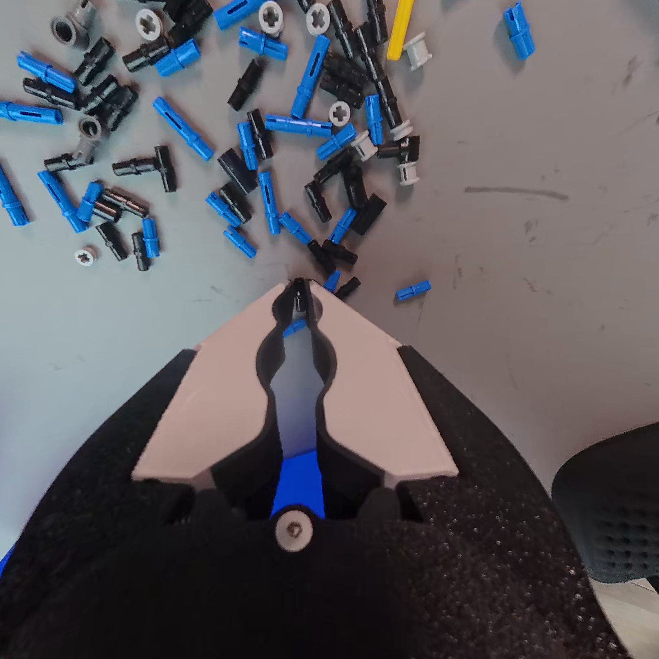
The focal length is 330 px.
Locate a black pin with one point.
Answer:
(299,294)

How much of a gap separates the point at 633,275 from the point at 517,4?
0.425ft

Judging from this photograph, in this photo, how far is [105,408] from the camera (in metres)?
0.183

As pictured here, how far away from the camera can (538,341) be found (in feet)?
0.598

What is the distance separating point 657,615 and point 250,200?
3.260 metres

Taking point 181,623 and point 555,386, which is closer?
point 181,623

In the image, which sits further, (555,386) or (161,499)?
(555,386)

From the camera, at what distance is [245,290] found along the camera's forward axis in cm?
15.2

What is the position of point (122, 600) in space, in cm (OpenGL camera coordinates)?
(-2.8, -3.6, -4.4)

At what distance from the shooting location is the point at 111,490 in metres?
0.059

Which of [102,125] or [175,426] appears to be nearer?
[175,426]

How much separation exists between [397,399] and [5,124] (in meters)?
0.164

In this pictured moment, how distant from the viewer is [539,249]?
15.4 cm

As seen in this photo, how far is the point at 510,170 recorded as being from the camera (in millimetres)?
135

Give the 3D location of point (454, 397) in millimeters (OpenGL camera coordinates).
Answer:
(30, -17, -83)

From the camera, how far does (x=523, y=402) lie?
206mm

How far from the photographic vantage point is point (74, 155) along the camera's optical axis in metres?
0.109

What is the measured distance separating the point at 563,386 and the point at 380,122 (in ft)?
0.587
